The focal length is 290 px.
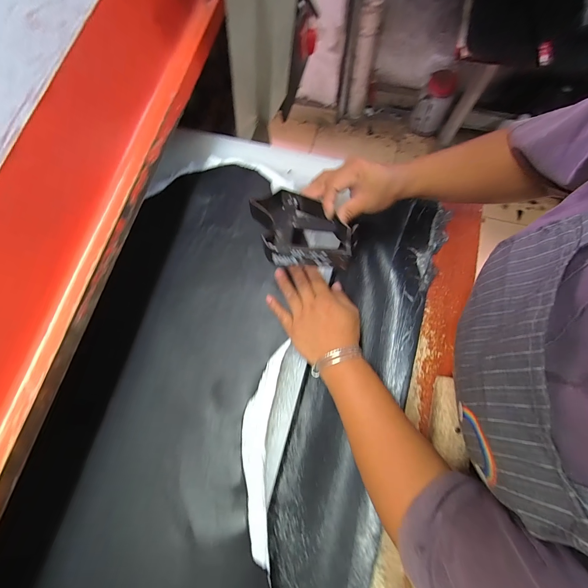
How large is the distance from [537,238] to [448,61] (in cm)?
168.9

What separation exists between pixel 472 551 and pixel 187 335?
37.5 cm

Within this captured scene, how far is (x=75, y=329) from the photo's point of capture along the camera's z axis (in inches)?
12.17

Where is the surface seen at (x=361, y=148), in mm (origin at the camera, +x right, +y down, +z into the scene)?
(400, -859, 1694)

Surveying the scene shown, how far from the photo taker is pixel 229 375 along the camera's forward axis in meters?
0.403

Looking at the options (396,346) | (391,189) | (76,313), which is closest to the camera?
(76,313)

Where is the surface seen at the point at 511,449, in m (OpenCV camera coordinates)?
(0.150, 0.107, 0.197)

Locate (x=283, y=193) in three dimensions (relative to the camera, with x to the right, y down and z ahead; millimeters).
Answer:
(-14, -140, 398)

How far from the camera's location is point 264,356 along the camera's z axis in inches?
16.05

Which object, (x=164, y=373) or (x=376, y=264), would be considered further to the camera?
(x=376, y=264)

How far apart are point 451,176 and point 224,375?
1.326 feet

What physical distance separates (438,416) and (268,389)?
0.228 metres

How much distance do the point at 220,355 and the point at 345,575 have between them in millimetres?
317

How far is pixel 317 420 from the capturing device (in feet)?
1.358

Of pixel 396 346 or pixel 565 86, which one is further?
pixel 565 86

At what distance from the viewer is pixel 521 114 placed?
1.310 m

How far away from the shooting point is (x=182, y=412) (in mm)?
390

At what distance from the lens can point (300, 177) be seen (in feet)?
1.590

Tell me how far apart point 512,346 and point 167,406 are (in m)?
0.397

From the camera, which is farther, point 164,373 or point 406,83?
point 406,83

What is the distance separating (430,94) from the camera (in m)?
1.425

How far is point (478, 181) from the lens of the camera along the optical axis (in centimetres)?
37.1

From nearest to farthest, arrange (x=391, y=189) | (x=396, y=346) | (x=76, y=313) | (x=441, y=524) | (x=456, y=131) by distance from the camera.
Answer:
(x=441, y=524)
(x=76, y=313)
(x=391, y=189)
(x=396, y=346)
(x=456, y=131)
